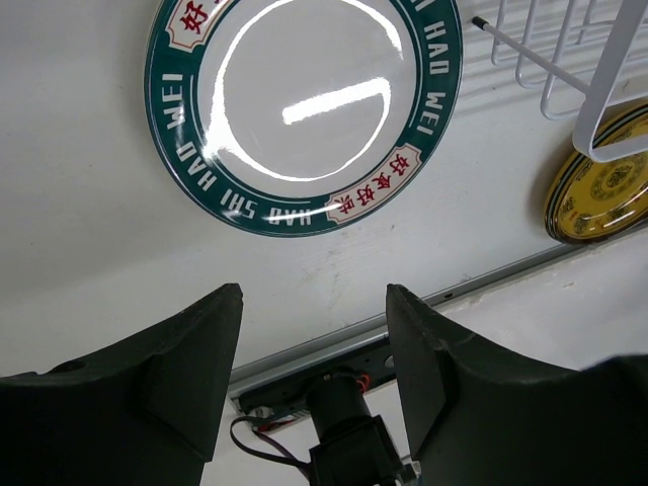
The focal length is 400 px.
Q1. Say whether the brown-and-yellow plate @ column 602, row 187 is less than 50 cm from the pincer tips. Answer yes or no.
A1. Yes.

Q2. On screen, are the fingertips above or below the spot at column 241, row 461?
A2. Above.

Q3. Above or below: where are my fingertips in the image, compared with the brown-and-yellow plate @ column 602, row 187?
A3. Below.

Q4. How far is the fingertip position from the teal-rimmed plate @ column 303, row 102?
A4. 13.1 cm.

